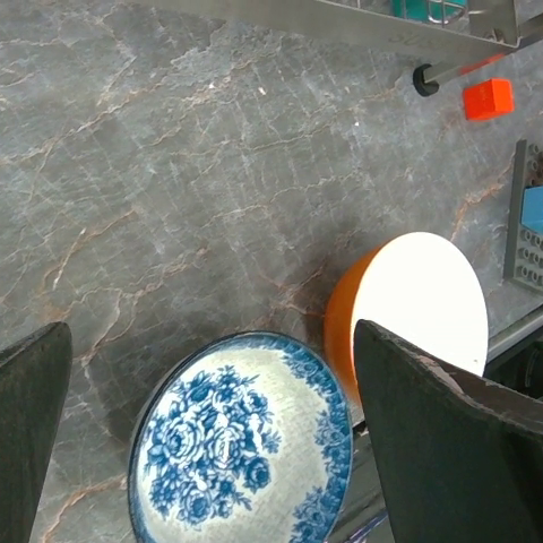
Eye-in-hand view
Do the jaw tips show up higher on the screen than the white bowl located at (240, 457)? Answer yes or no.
yes
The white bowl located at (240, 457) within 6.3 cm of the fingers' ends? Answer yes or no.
no
